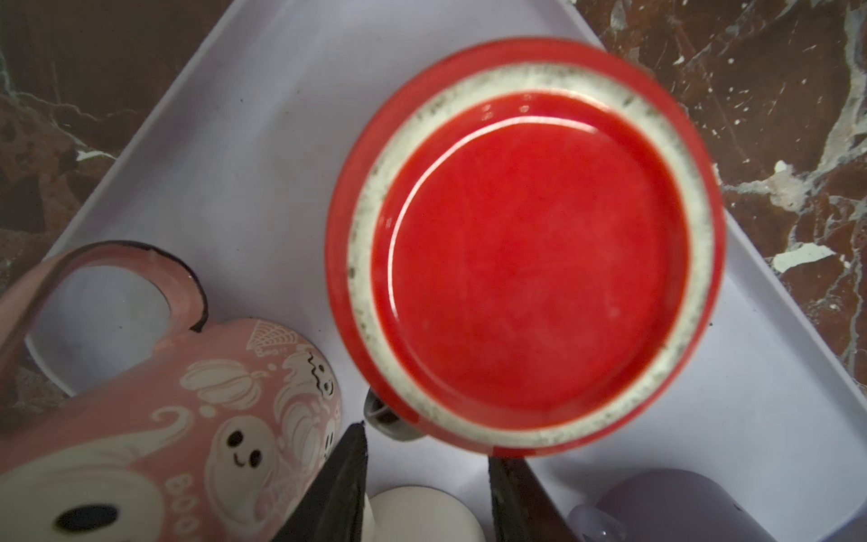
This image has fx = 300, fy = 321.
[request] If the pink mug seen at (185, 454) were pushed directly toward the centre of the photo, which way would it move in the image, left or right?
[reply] right
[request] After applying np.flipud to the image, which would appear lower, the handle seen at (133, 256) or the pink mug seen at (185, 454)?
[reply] the handle
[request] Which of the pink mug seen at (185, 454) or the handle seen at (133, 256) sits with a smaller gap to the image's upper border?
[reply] the handle
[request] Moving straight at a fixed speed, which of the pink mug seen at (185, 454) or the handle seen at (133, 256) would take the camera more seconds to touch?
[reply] the handle
